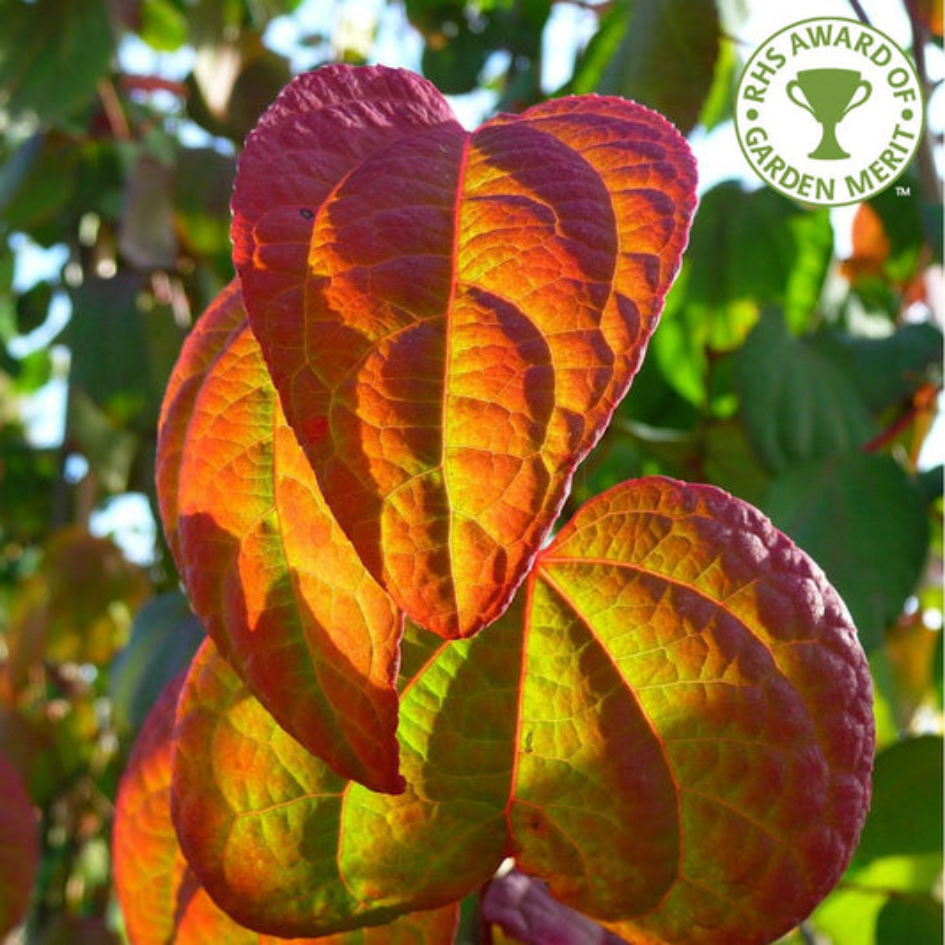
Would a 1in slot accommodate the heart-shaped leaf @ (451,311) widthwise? no
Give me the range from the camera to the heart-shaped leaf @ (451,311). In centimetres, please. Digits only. 31.7
